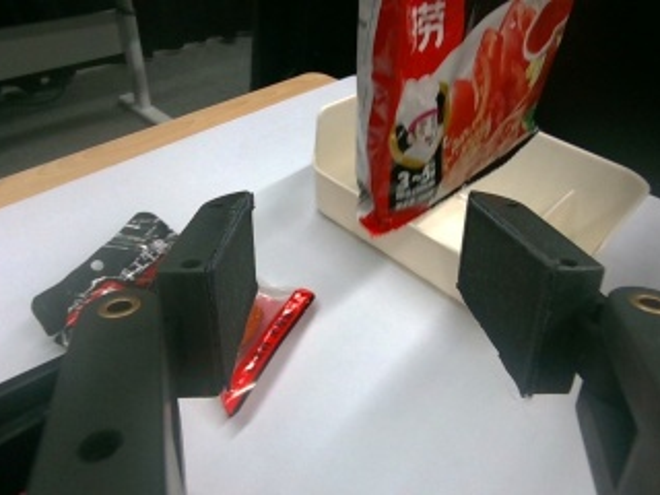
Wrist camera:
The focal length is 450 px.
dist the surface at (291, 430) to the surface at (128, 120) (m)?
1.855 m
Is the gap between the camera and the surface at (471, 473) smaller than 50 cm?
yes
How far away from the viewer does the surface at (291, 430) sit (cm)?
26.0 cm
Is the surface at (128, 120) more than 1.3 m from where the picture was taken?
yes
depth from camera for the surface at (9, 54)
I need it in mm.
1447 mm
